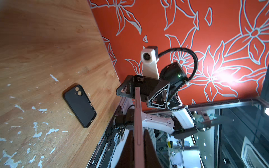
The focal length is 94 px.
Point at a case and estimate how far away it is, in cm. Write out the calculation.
Location: (79, 105)
Opposite edges: (70, 89), (92, 122)
Size in the image = sqrt((92 - 70)**2 + (122 - 89)**2) = 40 px
True size ~ 15.1 cm
Depth = focal length * true size / size in the image = 94 * 15.1 / 40 = 35.5 cm
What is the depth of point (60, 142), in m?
0.273
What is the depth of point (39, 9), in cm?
28.8
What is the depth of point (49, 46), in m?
0.296
